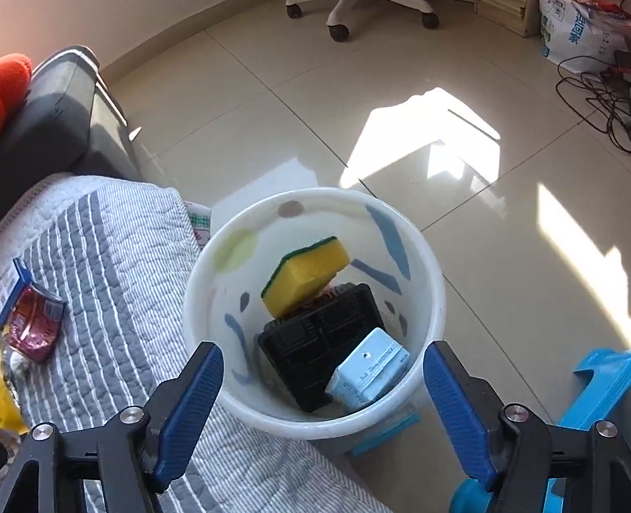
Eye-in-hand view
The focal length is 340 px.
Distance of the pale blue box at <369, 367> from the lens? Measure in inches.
10.0 in
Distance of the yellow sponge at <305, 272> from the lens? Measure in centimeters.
27.4 cm
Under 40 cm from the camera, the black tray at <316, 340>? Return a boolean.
True
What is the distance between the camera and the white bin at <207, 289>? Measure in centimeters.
25.7 cm
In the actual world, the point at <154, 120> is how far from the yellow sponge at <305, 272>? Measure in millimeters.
930 mm
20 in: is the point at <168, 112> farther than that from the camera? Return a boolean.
True
